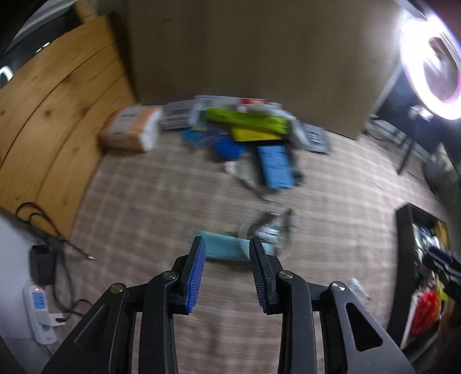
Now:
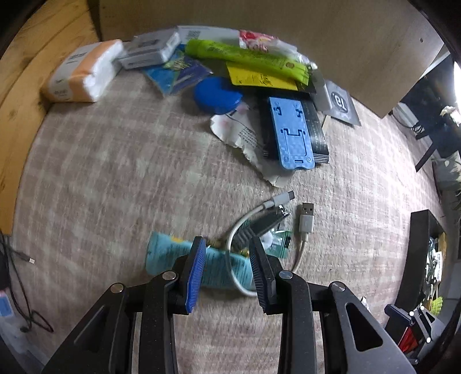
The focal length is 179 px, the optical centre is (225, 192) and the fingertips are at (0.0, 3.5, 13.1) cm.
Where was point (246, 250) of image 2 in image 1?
[250, 243]
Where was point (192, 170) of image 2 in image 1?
[217, 194]
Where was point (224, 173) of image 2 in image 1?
[237, 195]
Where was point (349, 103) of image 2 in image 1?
[323, 136]
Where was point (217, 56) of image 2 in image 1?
[226, 121]
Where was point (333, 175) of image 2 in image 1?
[309, 189]
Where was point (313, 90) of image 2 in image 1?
[292, 135]
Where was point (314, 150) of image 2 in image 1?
[294, 175]
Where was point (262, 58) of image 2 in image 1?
[254, 120]
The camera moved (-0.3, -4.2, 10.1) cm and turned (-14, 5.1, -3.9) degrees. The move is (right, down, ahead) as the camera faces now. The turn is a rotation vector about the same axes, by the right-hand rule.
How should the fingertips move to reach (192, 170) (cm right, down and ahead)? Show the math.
In image 1: (217, 194)
Lens distortion: small
Corrected for the turn = (217, 194) rotated by (14, -5.1, 3.9) degrees = (202, 148)
Shift in y = 148 - 170 = -22 px
Pixels from centre = 148 - 192 = -44 px
Depth = (focal length · move down - pixels from centre · move ahead) / shift = (179 · (-4.2) - (-44) · 10.1) / (-22) = (-751.8 - (-444.4)) / (-22) = -307.4 / (-22) = 14.0 cm
Right of the camera = (x - centre x) · depth / focal length = (192 - 225) · 14.0 / 179 = -2.6 cm
Down from the camera = (y - centre y) · depth / focal length = (170 - 192) · 14.0 / 179 = -1.7 cm
Offset = (right, down, depth) - fingertips = (-2.6, -1.7, 14.0) - (0.0, 3.5, 13.1) = (-2.6, -5.2, 0.9) cm
If I closed now, would that point be between the fingertips? no
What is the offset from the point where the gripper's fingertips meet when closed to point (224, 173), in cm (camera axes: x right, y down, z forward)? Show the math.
In image 1: (237, 195)
Lens distortion: small
Corrected for the turn = (237, 195) rotated by (14, -5.1, 3.9) degrees = (222, 151)
Shift in y = 151 - 173 = -22 px
Pixels from centre = 151 - 192 = -41 px
Depth = (focal length · move down - pixels from centre · move ahead) / shift = (179 · (-4.2) - (-41) · 10.1) / (-22) = (-751.8 - (-414.1)) / (-22) = -337.7 / (-22) = 15.3 cm
Right of the camera = (x - centre x) · depth / focal length = (224 - 225) · 15.3 / 179 = -0.1 cm
Down from the camera = (y - centre y) · depth / focal length = (173 - 192) · 15.3 / 179 = -1.6 cm
Offset = (right, down, depth) - fingertips = (-0.1, -1.6, 15.3) - (0.0, 3.5, 13.1) = (-0.1, -5.1, 2.2) cm
If I closed now, would that point be between the fingertips? no
